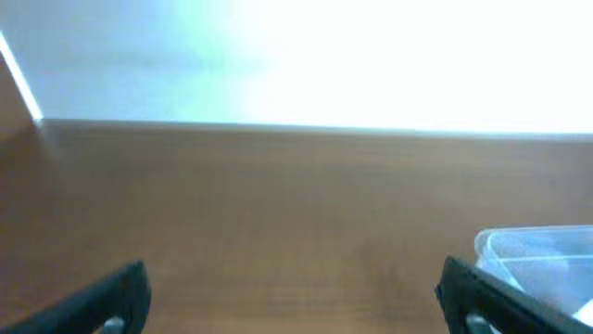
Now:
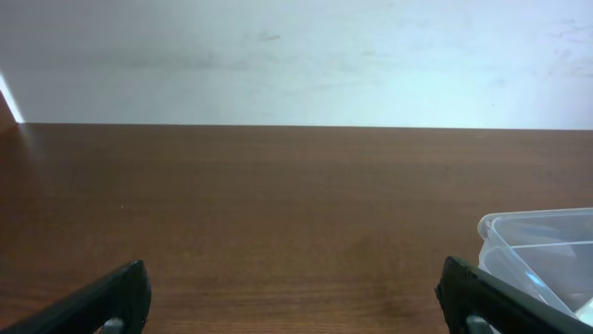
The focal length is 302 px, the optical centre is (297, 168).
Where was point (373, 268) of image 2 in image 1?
[375, 273]
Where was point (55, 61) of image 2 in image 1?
[68, 61]
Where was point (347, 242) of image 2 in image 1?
[350, 247]
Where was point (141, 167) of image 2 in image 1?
[152, 167]
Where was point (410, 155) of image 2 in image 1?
[413, 160]
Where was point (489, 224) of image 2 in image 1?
[485, 240]
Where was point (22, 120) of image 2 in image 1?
[40, 115]
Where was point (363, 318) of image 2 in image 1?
[364, 321]
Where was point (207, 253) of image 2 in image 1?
[217, 255]
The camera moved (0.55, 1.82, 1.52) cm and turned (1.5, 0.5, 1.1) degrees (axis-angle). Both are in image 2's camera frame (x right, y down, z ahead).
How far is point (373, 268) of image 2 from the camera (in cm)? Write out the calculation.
Match in image 1: (375, 273)
Lens distortion: small
With the camera's turn undone = (375, 273) rotated by (-1.5, -0.5, -1.1) degrees = (375, 280)
Parallax in y = 280 − 268 = 12 px
Pixels from centre = 280 − 168 = 112 px
Depth = (focal length × move down − pixels from centre × move ahead) ÷ parallax = (302 × 1.82 − 112 × 1.52) ÷ 12 = (549.64 − 170.24) ÷ 12 = 379.4 ÷ 12 = 31.6 cm
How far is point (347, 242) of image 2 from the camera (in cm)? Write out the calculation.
Match in image 1: (350, 247)
Lens distortion: small
With the camera's turn undone = (350, 247) rotated by (-1.5, -0.5, -1.1) degrees = (349, 254)
Parallax in y = 254 − 242 = 12 px
Pixels from centre = 254 − 168 = 86 px
Depth = (focal length × move down − pixels from centre × move ahead) ÷ parallax = (302 × 1.82 − 86 × 1.52) ÷ 12 = (549.64 − 130.72) ÷ 12 = 418.92 ÷ 12 = 34.9 cm
